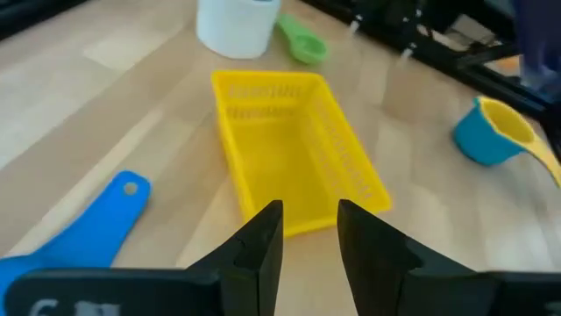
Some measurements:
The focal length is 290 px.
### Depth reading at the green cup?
approximately 0.397m

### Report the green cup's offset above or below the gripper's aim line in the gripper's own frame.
0.074m up

